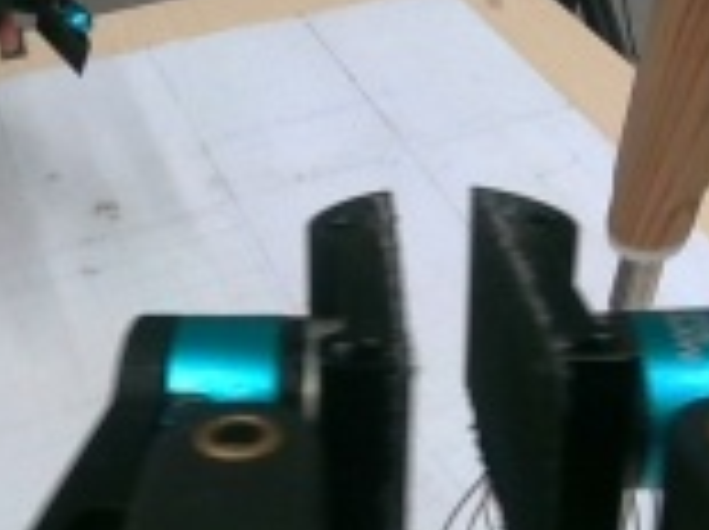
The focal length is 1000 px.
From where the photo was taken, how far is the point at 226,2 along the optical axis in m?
0.84

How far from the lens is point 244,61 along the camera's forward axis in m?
0.75

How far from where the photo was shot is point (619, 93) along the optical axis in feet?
2.46

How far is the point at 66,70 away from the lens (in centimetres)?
74.2

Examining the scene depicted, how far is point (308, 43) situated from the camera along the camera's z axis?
77.0 cm

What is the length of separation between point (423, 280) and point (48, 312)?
8.58 inches

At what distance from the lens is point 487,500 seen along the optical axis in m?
0.48

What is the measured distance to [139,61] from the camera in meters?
0.75

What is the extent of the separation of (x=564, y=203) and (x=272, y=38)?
27.7cm

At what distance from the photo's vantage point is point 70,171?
0.66 metres

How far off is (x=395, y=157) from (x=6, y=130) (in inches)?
10.74

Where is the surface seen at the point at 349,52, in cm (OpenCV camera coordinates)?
(-0.4, -16.4, 76.1)

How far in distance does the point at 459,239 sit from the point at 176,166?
19.6cm

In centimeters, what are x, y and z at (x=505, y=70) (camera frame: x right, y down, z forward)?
(11.3, -14.6, 74.7)

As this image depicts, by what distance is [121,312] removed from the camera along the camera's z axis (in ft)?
1.86

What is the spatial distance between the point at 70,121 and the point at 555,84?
0.36 meters

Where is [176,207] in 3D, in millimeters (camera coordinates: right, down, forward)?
(-115, -37, 633)
